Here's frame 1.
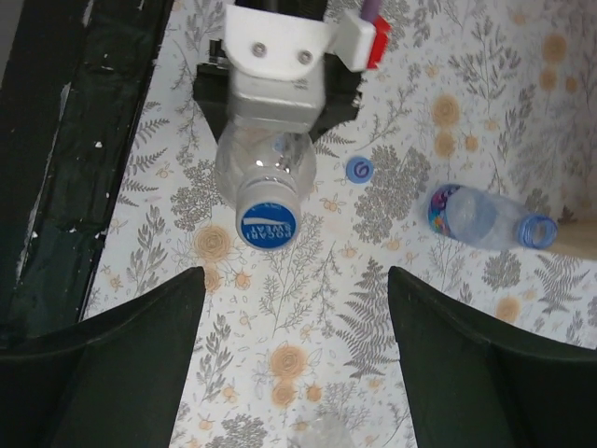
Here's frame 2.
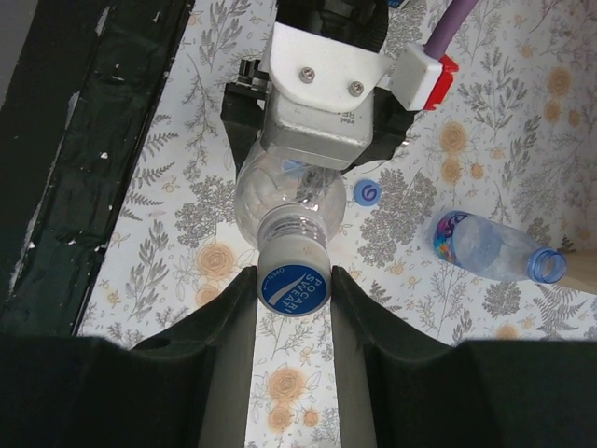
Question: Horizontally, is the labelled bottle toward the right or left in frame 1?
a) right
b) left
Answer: a

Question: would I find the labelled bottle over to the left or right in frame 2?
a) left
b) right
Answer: b

